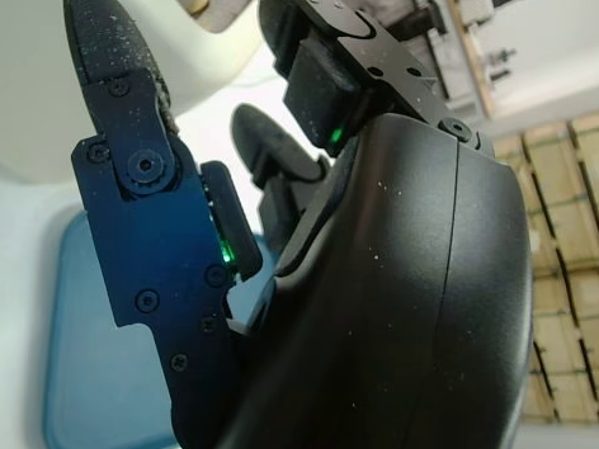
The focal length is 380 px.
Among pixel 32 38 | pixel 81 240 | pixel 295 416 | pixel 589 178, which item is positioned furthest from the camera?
pixel 589 178

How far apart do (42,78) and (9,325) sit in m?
0.14

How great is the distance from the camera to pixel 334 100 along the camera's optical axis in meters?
0.09

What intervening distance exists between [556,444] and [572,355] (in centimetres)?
82.9

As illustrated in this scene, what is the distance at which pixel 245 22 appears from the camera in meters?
0.17

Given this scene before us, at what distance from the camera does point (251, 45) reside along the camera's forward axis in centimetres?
17.2

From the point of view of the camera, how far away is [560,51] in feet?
10.11

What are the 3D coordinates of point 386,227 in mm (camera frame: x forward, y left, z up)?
(64, -14, 0)

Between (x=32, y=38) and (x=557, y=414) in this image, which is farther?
(x=557, y=414)

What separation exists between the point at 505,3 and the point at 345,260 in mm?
3967

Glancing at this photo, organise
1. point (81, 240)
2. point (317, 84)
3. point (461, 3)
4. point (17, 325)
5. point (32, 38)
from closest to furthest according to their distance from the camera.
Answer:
1. point (317, 84)
2. point (32, 38)
3. point (17, 325)
4. point (81, 240)
5. point (461, 3)

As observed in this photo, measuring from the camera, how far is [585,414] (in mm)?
3088

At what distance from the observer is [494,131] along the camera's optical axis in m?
3.31

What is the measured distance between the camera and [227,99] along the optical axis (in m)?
0.41

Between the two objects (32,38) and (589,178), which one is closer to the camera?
(32,38)

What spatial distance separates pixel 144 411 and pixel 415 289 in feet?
0.86

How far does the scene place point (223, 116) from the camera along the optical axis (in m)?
0.40

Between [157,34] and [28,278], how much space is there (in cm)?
17.5

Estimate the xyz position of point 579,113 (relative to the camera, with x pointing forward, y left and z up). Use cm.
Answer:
(293.0, -202.3, 81.2)

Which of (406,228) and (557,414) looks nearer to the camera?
(406,228)

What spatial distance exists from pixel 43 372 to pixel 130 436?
7.3 cm

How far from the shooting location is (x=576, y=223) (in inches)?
116.75

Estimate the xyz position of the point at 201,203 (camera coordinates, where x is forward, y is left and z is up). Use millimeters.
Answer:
(71, 19, 4)
